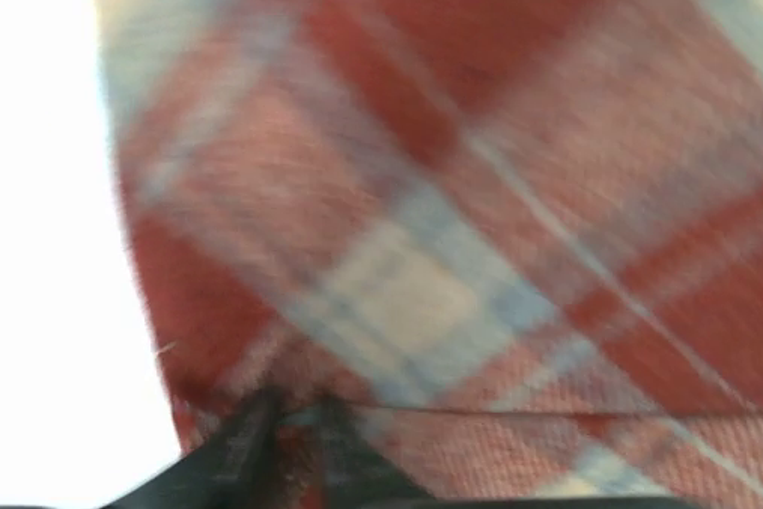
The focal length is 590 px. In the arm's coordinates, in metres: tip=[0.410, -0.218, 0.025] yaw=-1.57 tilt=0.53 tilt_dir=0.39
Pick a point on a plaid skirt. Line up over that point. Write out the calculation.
Plaid skirt: at (464, 238)
Going straight down, the gripper lands at: (294, 400)
Gap right in the image ≈ 0.038 m
Gap up in the image ≈ 0.044 m
Image right, in the arm's axes = (cos(yaw), sin(yaw)) = (cos(-1.57), sin(-1.57)) = (0.001, -1.000)
Image up, in the arm's axes = (-sin(yaw), cos(yaw)) = (1.000, 0.001)
Move = gap right * image right + gap up * image up = 0.038 * (0.001, -1.000) + 0.044 * (1.000, 0.001) = (0.044, -0.038) m
Goal = tip + move = (0.410, -0.218) + (0.044, -0.038) = (0.454, -0.256) m
Length of the move = sqrt(0.044^2 + (-0.038)^2) = 0.058 m
Already lined up (within 0.02 m)? 0.058 >= 0.02, so no
